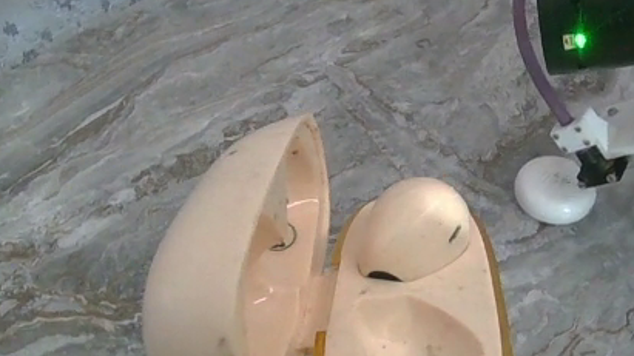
Operator: If this photo were flipped left-to-right, would the earbud @ x=415, y=235 appear to the right or left of the lid?
Robot: left
Operator: After a horizontal flip of the image, would the earbud @ x=415, y=235 sit on the left side of the lid?
Robot: yes
